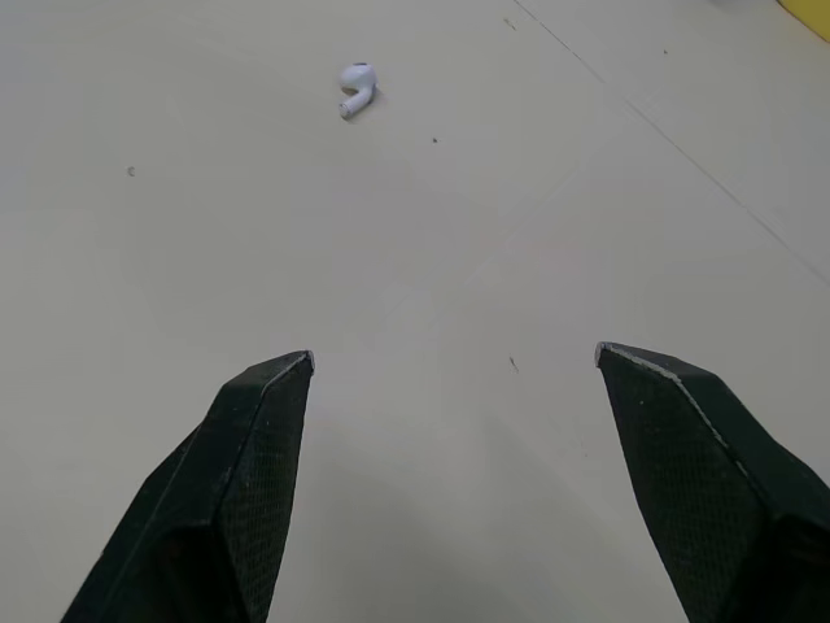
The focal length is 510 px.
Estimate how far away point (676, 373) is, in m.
0.077
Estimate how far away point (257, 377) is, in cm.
8.3
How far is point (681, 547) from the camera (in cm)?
7.1
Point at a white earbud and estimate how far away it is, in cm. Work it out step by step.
Position in the image: (358, 77)
Edge pixels: (358, 64), (358, 110)
Size in the image = 110 − 64 = 46 px
Physical size ≈ 2.1 cm
Depth = focal length × physical size / size in the image = 510 × 2.1 / 46 = 23.3 cm
